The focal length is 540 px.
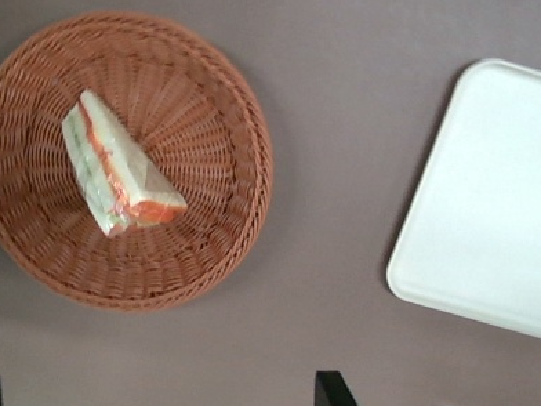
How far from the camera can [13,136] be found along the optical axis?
52.4cm

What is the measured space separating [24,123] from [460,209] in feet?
1.523

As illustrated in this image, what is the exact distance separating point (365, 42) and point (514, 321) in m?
0.353

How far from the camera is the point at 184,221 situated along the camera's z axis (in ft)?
1.862

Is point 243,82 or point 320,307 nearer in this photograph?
point 243,82

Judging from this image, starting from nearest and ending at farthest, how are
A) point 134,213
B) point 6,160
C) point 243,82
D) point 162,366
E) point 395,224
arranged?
1. point 134,213
2. point 243,82
3. point 6,160
4. point 395,224
5. point 162,366

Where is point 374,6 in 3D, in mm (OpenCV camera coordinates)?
(100, -191, 529)

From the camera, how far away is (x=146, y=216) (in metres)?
0.478

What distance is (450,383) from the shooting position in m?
0.643

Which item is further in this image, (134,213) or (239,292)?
(239,292)

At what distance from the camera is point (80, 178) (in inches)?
18.48

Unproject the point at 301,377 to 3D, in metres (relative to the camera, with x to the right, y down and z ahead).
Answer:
(0.036, 0.206, 0.636)

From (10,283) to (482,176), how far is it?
0.533 metres

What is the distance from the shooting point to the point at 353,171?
572 millimetres

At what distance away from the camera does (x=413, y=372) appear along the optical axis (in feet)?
2.092

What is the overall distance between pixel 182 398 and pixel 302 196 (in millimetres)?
287

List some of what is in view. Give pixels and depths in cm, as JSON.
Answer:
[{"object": "sandwich", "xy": [115, 166], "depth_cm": 45.8}]

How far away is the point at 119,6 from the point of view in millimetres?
520
